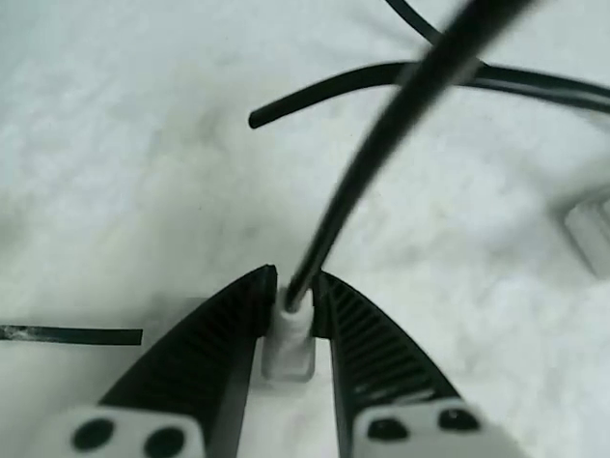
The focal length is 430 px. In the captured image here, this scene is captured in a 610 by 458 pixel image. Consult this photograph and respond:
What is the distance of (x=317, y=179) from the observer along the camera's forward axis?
0.535 ft

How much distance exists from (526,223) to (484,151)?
0.03m

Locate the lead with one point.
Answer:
(402, 94)

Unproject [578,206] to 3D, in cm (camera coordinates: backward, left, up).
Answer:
(-15.6, -9.9, 0.8)

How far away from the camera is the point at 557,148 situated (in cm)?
16.3

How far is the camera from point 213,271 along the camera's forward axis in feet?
0.51

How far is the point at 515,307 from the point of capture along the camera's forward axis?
14.7 centimetres

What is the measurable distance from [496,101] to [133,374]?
0.16m

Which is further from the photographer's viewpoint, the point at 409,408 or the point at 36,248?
the point at 36,248

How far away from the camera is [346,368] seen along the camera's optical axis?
95 mm

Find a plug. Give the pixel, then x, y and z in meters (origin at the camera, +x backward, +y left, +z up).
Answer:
(288, 350), at (-0.127, 0.005, -0.035)

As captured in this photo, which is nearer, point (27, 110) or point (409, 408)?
point (409, 408)

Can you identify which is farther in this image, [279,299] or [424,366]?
[279,299]

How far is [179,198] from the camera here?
0.534ft

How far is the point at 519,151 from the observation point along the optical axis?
0.16m

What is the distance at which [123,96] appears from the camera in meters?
0.18

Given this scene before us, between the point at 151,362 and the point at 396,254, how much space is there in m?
0.09

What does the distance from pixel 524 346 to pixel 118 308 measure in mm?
137

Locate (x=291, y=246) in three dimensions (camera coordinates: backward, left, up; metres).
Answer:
(-0.156, 0.005, -0.006)
